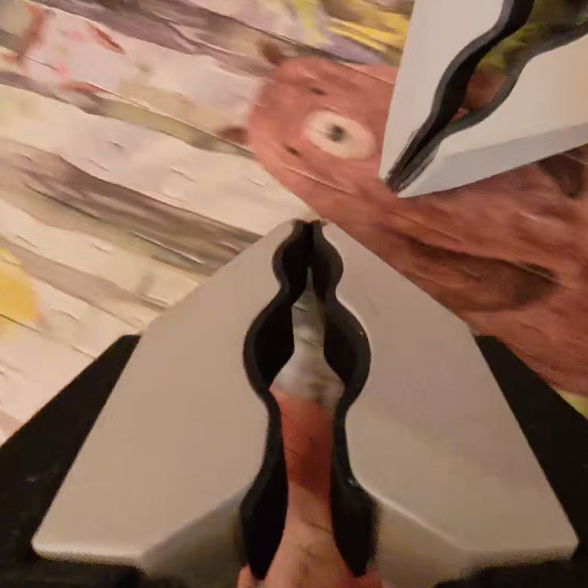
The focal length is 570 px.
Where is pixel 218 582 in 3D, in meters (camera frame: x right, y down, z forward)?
(-0.009, 0.036, 0.072)

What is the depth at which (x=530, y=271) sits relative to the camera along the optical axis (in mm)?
149

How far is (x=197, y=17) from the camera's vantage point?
0.544 feet

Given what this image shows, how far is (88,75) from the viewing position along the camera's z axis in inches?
6.50

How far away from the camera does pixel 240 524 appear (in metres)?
0.069

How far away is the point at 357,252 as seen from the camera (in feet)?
0.391

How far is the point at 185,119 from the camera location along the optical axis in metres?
0.161

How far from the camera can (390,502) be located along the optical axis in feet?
0.227

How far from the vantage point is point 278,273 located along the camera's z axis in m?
0.113

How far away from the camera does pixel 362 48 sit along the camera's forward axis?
0.161m
